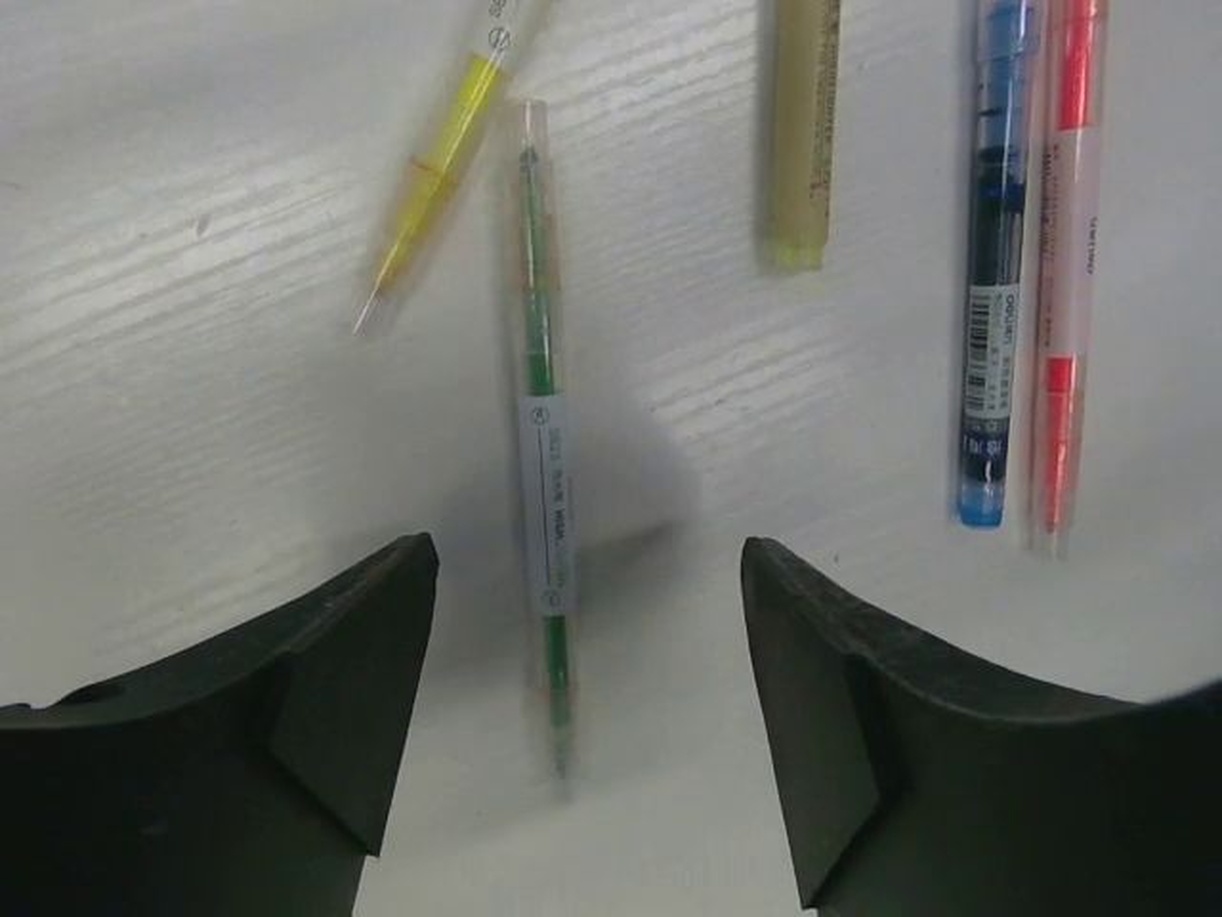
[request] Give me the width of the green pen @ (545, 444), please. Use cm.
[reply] roughly 1.0 centimetres
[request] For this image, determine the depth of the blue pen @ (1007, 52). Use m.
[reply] roughly 0.144 metres
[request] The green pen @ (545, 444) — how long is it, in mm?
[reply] roughly 150 millimetres
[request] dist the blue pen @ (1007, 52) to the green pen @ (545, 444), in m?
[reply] roughly 0.119 metres
